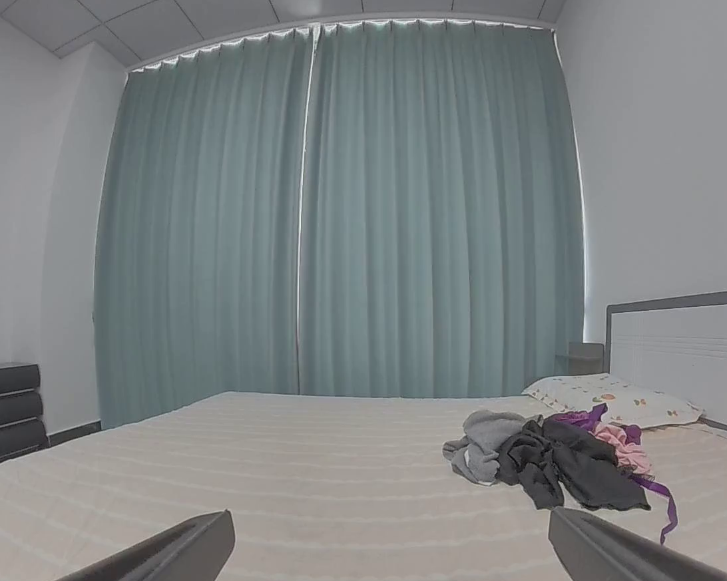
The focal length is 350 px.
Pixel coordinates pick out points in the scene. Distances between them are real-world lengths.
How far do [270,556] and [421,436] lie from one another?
2.130ft

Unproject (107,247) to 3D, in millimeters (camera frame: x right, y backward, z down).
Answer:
(-1898, -2278, -380)

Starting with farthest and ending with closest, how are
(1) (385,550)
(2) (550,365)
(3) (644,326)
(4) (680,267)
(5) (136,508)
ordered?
(2) (550,365) > (3) (644,326) > (4) (680,267) > (5) (136,508) > (1) (385,550)

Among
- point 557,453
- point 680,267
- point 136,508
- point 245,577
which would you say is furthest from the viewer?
point 680,267

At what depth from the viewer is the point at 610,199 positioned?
1537mm

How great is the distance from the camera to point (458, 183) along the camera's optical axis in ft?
6.522

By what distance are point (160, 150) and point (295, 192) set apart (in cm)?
116.5

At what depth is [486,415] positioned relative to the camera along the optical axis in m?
0.741

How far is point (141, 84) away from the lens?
242.1cm

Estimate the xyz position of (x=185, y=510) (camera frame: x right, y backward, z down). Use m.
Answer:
(-0.321, -0.488, 0.369)

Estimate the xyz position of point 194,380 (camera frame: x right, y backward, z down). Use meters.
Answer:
(-1.112, -2.087, 0.553)

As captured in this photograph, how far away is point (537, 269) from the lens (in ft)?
6.206

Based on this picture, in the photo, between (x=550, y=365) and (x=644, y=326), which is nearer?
(x=644, y=326)

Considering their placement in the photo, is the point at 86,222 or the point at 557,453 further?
the point at 86,222

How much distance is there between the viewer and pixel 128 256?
2242 mm

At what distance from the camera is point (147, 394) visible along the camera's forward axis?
2.132m

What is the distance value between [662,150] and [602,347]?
1002mm

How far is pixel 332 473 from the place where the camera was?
681mm

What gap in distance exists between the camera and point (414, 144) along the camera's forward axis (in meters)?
2.048

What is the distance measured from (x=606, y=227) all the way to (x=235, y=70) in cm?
263.3

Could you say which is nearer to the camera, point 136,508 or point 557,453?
point 136,508

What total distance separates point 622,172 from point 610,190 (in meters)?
0.141

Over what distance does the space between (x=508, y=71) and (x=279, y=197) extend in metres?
1.712
